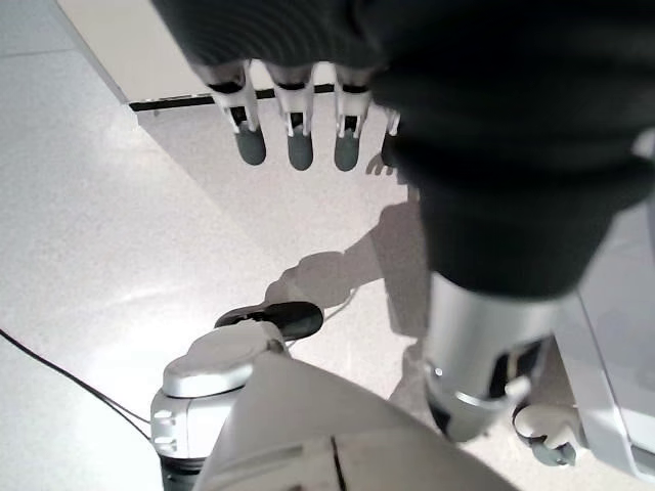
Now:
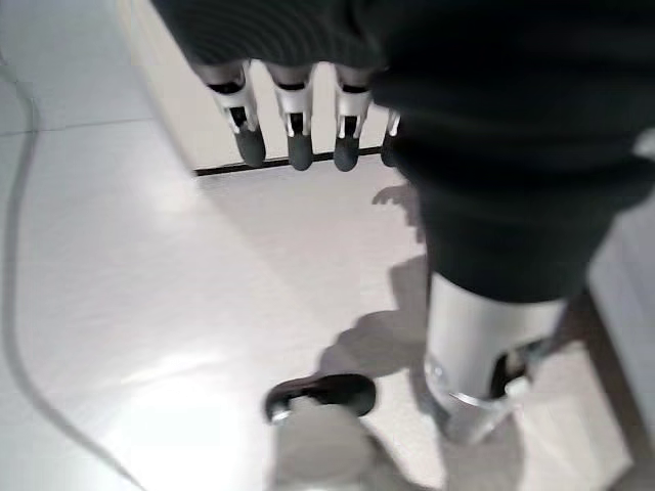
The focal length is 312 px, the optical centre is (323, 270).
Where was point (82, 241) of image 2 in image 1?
[18, 178]
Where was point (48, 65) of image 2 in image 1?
out of view
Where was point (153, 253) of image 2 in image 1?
[92, 189]
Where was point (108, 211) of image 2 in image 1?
[43, 146]
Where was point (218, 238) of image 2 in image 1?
[159, 174]
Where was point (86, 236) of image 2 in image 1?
[22, 173]
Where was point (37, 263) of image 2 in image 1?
out of view
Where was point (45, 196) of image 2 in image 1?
out of view
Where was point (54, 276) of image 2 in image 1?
out of view
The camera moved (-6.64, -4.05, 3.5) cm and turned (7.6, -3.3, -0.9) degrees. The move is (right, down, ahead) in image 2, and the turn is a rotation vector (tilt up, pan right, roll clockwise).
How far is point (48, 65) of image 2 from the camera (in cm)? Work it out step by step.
Same point in image 1: out of view, so can't triangulate
Depth: about 67.5 cm
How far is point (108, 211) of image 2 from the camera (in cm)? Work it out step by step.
Same point in image 1: (43, 146)
Lens distortion: small
Without the rotation = (43, 146) rotated by (-7.6, 3.3, 0.9) degrees = (86, 192)
Disparity in x = 86 - 108 = -22 px
Pixels from centre = 86 - 323 = -237 px
Depth = (focal length * move right - pixels from centre * move ahead) / disparity = (312 * (-6.64) - (-237) * 3.5) / (-22) = (-2071.68 - (-829.5)) / (-22) = -1242.18 / (-22) = 56.5 cm
